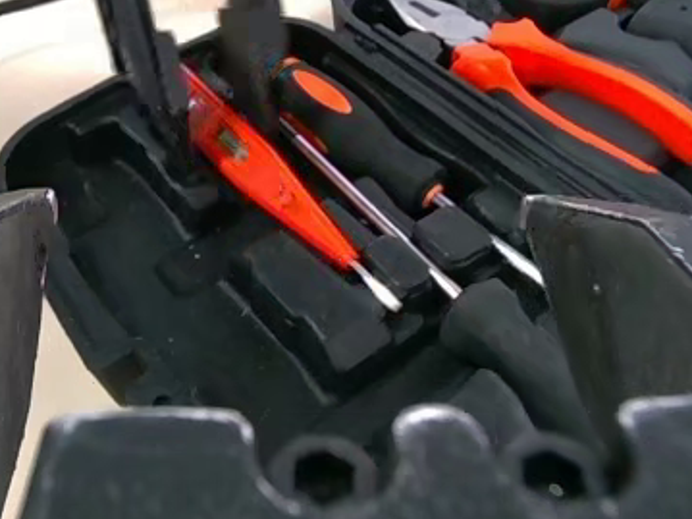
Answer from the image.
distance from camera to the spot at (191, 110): 25.9 cm.
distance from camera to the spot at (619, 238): 8.3 cm.
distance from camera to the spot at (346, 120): 26.7 cm.
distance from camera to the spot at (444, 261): 23.4 cm.
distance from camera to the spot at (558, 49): 28.9 cm.
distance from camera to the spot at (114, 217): 25.1 cm.
